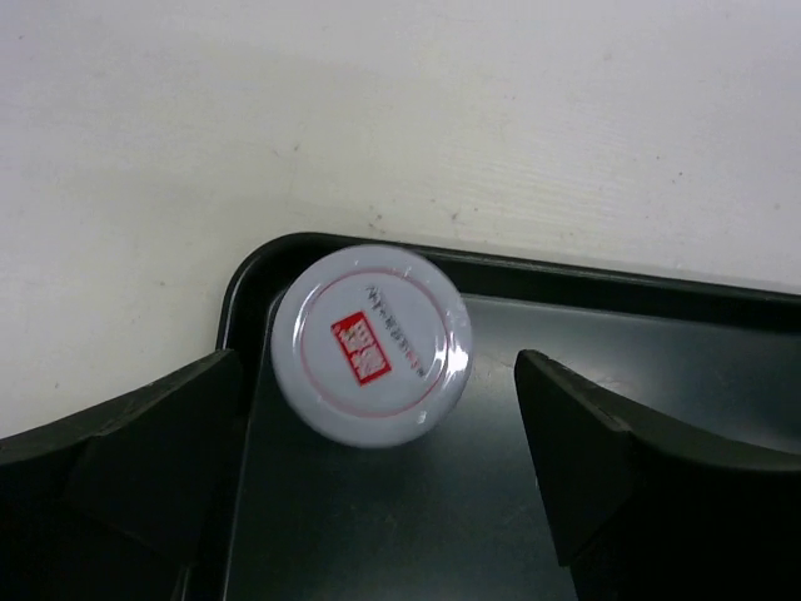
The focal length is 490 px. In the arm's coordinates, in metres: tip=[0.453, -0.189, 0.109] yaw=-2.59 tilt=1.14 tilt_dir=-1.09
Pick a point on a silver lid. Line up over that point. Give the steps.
Silver lid: pixel (371, 343)
Where the gripper would land: (375, 361)
Error right in the picture ≈ -0.002 m
Error up in the picture ≈ 0.005 m
Picture right, in the arm's axes = (cos(yaw), sin(yaw)) = (cos(-2.59), sin(-2.59)) = (-0.852, -0.524)
Picture up, in the arm's axes = (-sin(yaw), cos(yaw)) = (0.524, -0.852)
Move = error right × picture right + error up × picture up = -0.002 × (-0.852, -0.524) + 0.005 × (0.524, -0.852) = (0.004, -0.003) m
New position = tip + move = (0.453, -0.189) + (0.004, -0.003) = (0.457, -0.192) m
Distance to move = √(0.004² + (-0.003)²) = 0.005 m
Lined up before the move (within 0.02 m)? 0.005 < 0.02, so yes
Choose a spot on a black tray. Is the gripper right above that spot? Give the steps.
Black tray: pixel (438, 516)
Where the gripper would land: (375, 361)
Error right in the picture ≈ 0.040 m
Error up in the picture ≈ -0.060 m
Picture right, in the arm's axes = (cos(yaw), sin(yaw)) = (cos(-2.59), sin(-2.59)) = (-0.852, -0.524)
Picture up, in the arm's axes = (-sin(yaw), cos(yaw)) = (0.524, -0.852)
Move = error right × picture right + error up × picture up = 0.040 × (-0.852, -0.524) + (-0.060) × (0.524, -0.852) = (-0.066, 0.030) m
New position = tip + move = (0.453, -0.189) + (-0.066, 0.030) = (0.387, -0.159) m
Distance to move = √((-0.066)² + 0.030²) = 0.072 m
Lined up (within 0.02 m)? 0.072 ≥ 0.02, so no
